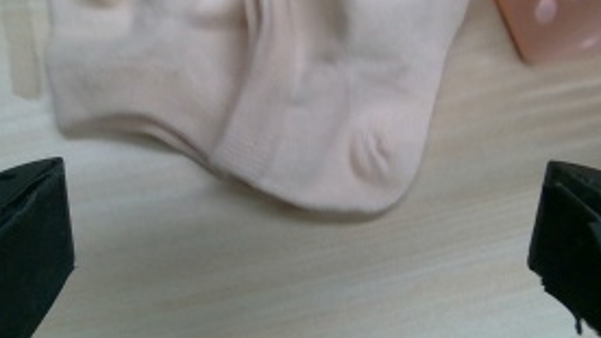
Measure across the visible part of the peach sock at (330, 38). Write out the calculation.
Real size ≈ 7.6 cm
Opposite edges: (249, 12), (440, 74)
Size in the image = √((440 - 249)² + (74 - 12)²) = 201 px
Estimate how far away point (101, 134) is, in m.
0.164
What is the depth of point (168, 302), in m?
0.152
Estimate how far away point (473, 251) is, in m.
0.170
